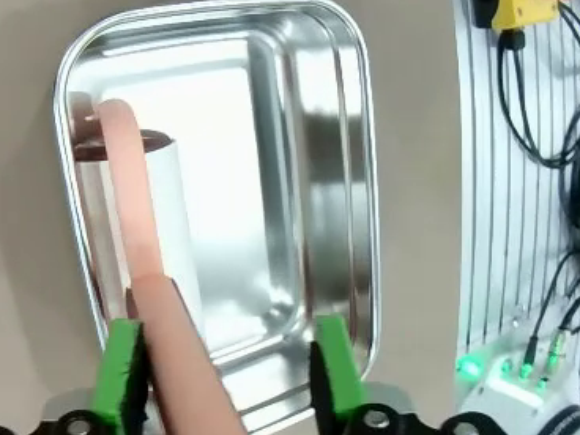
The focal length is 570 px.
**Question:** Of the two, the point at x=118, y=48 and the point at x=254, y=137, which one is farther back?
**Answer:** The point at x=254, y=137.

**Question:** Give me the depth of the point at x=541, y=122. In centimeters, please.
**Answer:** 63.2 cm.

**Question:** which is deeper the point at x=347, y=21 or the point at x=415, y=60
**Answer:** The point at x=415, y=60.

